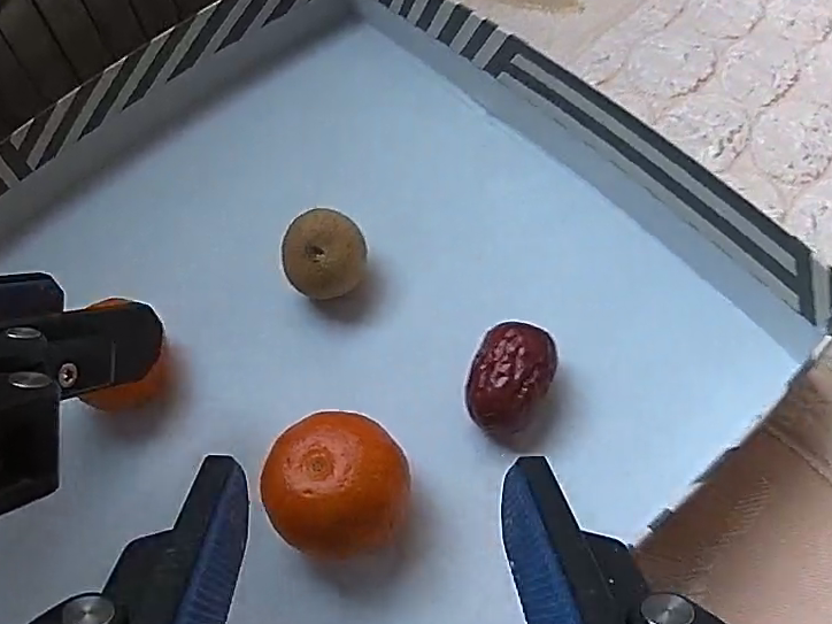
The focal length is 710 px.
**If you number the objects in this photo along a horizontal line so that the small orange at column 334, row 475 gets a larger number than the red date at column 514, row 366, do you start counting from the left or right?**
right

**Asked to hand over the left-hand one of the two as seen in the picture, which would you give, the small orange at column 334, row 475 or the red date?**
the small orange

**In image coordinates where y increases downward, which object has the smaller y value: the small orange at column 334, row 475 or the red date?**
the red date

